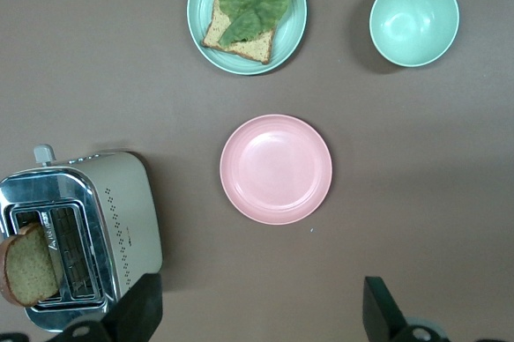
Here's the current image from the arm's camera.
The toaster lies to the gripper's left.
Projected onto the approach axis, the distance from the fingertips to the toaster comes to 306 millimetres.
